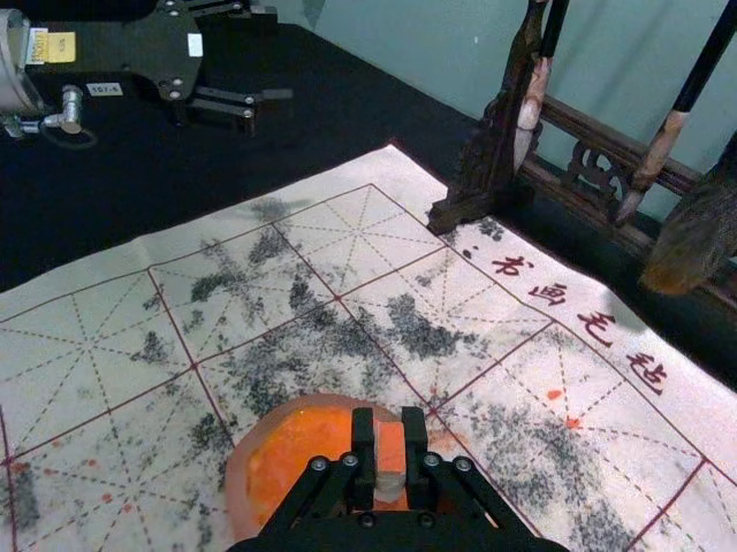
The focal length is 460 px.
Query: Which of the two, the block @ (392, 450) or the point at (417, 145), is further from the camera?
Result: My answer is the point at (417, 145).
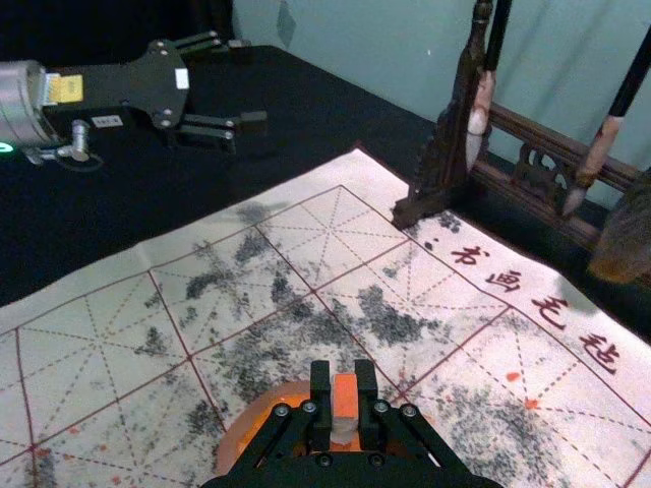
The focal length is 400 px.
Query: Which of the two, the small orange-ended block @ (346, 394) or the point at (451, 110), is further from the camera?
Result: My answer is the point at (451, 110).
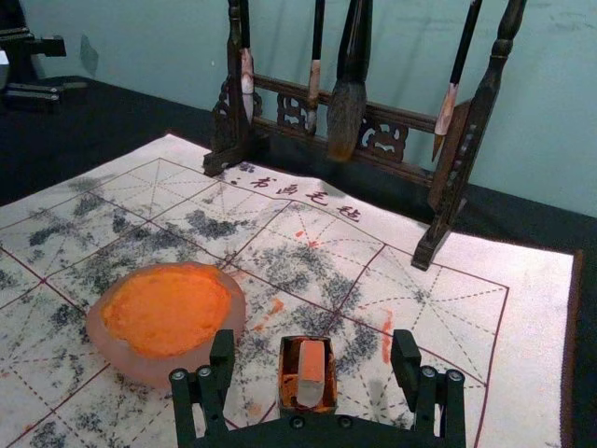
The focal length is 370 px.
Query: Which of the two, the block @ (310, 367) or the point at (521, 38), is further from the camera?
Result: My answer is the point at (521, 38).
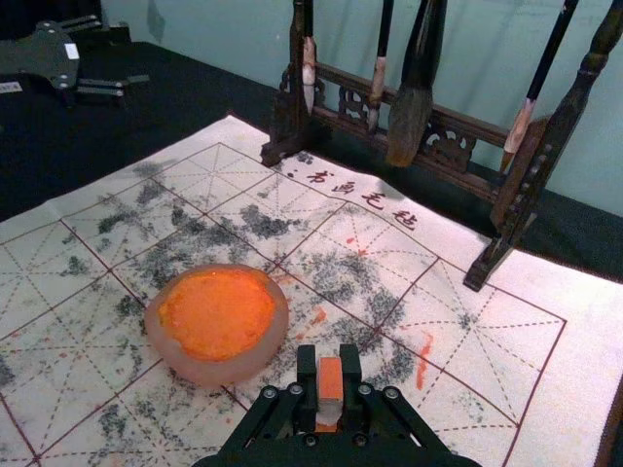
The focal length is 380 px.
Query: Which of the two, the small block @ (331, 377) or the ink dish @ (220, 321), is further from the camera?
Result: My answer is the ink dish.
